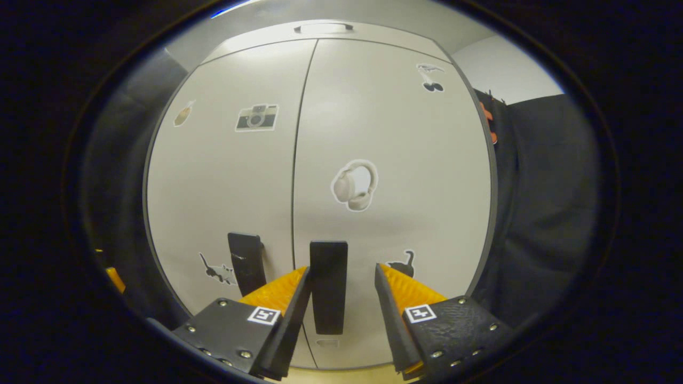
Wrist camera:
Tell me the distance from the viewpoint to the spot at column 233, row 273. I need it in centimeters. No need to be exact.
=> It's about 12 cm away.
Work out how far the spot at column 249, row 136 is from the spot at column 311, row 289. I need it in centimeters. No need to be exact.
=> Close to 16 cm.
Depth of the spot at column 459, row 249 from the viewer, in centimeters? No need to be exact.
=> 14 cm or so.
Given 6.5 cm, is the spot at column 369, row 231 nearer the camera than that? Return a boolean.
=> false
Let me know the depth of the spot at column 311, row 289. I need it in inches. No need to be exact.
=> 5 in.
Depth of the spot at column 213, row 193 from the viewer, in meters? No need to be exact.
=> I'd estimate 0.12 m.
